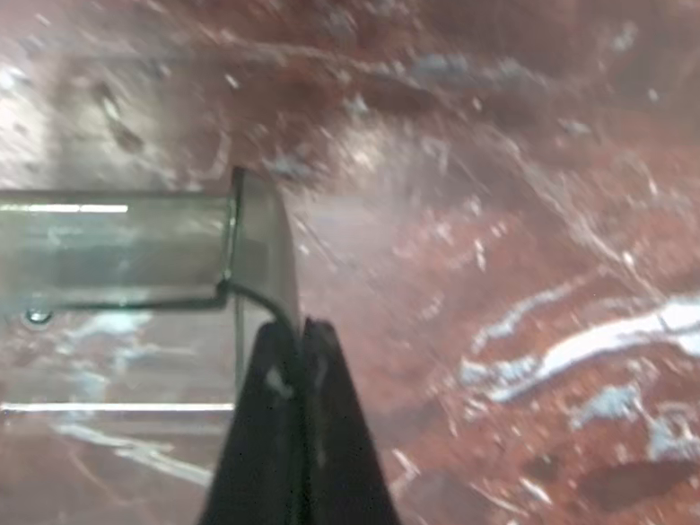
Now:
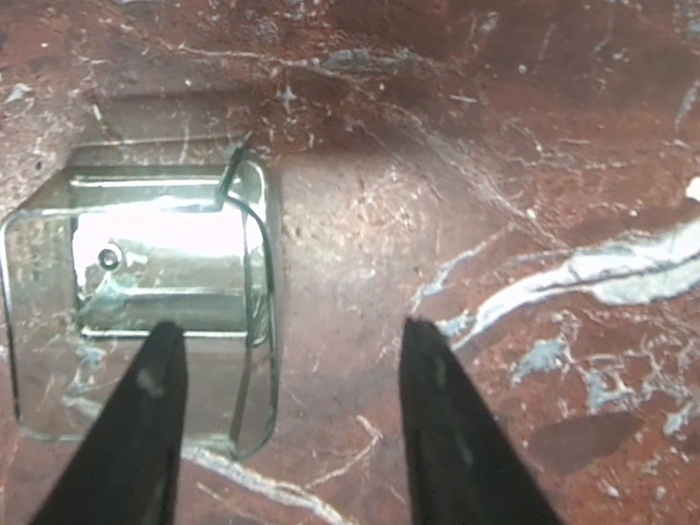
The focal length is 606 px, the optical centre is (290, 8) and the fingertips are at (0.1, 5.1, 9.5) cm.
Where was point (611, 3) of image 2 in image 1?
out of view
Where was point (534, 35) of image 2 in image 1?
[676, 57]
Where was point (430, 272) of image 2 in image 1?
[499, 312]
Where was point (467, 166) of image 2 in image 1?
[563, 202]
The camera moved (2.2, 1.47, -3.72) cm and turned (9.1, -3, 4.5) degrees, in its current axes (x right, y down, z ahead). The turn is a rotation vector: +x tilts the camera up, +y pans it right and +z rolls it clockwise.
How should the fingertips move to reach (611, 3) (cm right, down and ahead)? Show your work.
Match in image 1: out of view, so can't triangulate
Depth ≈ 14.6 cm
Right of the camera = (x - centre x) × depth / focal length = (611 - 290) × 14.6 / 606 = 7.7 cm
Down from the camera = (y - centre y) × depth / focal length = (3 - 8) × 14.6 / 606 = -0.1 cm
Offset = (right, down, depth) - fingertips = (7.7, -0.1, 14.6) - (0.1, 5.1, 9.5) = (7.6, -5.2, 5.1) cm
Between the fingers? no
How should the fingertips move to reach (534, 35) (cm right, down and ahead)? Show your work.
Match in image 1: (676, 57)
Lens distortion: small
Without the rotation = (676, 57) rotated by (-9.1, 3, -4.5) degrees = (738, 126)
Shift in x = 738 - 534 = 204 px
Pixels from centre = 738 - 290 = 448 px
Depth = (focal length × move right - pixels from centre × move ahead) / shift = (606 × 2.2 - 448 × (-3.72)) / 204 = (1333.2 - (-1666.56)) / 204 = 2999.76 / 204 = 14.7 cm
Right of the camera = (x - centre x) × depth / focal length = (534 - 290) × 14.7 / 606 = 5.9 cm
Down from the camera = (y - centre y) × depth / focal length = (35 - 8) × 14.7 / 606 = 0.7 cm
Offset = (right, down, depth) - fingertips = (5.9, 0.7, 14.7) - (0.1, 5.1, 9.5) = (5.8, -4.4, 5.2) cm
Between the fingers? no
